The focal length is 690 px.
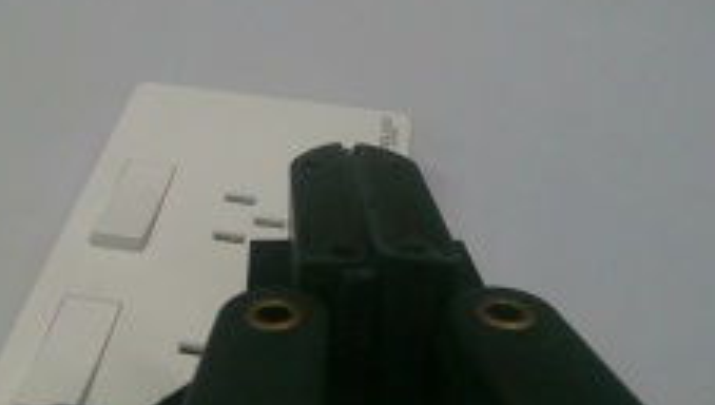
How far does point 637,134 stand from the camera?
0.260m

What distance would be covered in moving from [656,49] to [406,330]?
0.852ft

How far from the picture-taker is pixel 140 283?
16.4 centimetres

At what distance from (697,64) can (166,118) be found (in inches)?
8.53

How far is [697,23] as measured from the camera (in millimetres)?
314

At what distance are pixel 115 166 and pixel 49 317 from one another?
0.166 ft

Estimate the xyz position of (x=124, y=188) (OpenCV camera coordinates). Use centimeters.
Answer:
(-6.4, -0.4, 18.2)

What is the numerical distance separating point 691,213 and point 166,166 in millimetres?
169

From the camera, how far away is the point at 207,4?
0.284 metres

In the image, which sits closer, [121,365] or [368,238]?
[368,238]

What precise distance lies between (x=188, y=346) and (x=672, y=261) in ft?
0.493

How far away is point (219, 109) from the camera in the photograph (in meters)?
0.209

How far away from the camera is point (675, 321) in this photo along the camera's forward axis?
20.8 cm

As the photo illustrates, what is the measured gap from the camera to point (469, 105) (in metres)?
0.260

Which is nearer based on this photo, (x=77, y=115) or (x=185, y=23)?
(x=77, y=115)

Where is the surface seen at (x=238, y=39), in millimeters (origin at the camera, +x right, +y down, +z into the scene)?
(-48, -66, 271)

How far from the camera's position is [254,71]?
259 mm

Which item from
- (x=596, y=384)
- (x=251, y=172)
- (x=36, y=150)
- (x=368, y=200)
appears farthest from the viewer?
(x=36, y=150)

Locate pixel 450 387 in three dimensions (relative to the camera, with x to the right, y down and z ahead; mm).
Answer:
(9, 19, 74)

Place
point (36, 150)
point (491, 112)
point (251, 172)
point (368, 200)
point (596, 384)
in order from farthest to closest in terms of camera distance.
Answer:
point (491, 112), point (36, 150), point (251, 172), point (368, 200), point (596, 384)

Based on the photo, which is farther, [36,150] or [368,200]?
[36,150]

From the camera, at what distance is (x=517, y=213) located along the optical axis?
0.228 metres

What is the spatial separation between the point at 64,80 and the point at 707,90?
9.73 inches
